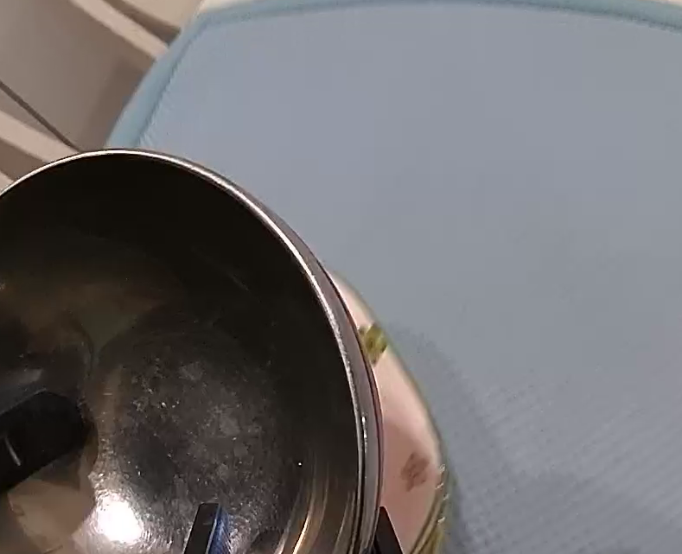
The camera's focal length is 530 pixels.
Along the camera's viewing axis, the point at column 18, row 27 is 81.4 cm out.
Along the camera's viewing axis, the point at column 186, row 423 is 14.0 cm out.
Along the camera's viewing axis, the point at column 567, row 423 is 21.6 cm out.
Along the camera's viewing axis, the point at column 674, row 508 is 18.5 cm out.
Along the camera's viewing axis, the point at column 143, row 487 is 13.8 cm out.
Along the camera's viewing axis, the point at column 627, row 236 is 24.7 cm out.
